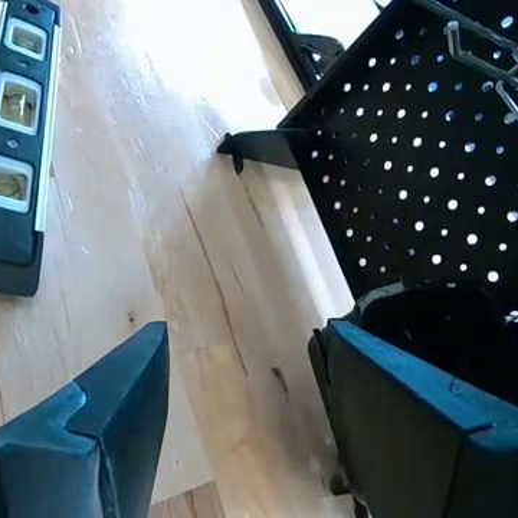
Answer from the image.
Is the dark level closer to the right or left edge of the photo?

Left

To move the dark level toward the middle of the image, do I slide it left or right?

Right

